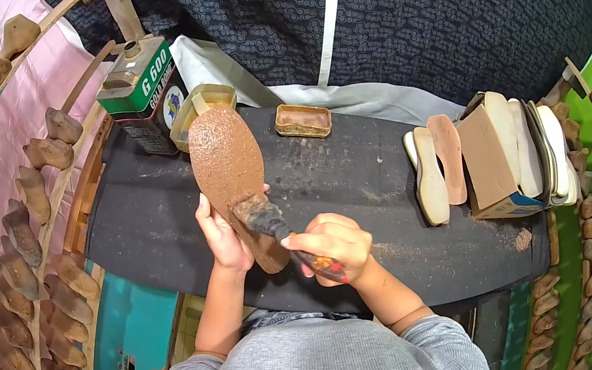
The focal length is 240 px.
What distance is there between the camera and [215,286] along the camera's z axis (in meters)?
0.291

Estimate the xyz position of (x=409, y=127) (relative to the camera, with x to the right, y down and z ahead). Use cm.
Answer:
(31.7, -15.8, 60.2)

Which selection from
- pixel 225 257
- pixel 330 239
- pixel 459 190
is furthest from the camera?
pixel 459 190

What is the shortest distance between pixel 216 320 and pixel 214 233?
0.496 ft

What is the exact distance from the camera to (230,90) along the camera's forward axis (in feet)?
1.763

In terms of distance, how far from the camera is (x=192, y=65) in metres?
0.633

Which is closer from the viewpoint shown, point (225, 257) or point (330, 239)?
point (330, 239)

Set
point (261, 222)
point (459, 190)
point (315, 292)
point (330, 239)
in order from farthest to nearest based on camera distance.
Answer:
point (459, 190)
point (315, 292)
point (261, 222)
point (330, 239)

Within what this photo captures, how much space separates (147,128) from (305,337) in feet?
1.560

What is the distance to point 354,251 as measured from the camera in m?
0.211

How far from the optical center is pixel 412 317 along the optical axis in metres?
0.309

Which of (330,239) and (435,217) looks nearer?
(330,239)

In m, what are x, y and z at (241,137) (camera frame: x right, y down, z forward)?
(-0.067, -0.058, 0.284)

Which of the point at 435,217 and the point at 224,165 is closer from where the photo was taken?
the point at 224,165

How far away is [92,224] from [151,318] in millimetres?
376

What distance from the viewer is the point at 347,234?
21.7cm

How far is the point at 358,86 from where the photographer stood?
722 millimetres

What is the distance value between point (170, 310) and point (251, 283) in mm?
411

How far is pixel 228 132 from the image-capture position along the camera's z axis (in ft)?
0.902

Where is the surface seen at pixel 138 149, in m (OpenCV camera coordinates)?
(-0.429, -0.098, 0.546)

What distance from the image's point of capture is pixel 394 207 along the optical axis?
51.0 cm

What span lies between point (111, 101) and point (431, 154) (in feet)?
2.324

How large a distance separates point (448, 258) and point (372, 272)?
323 mm
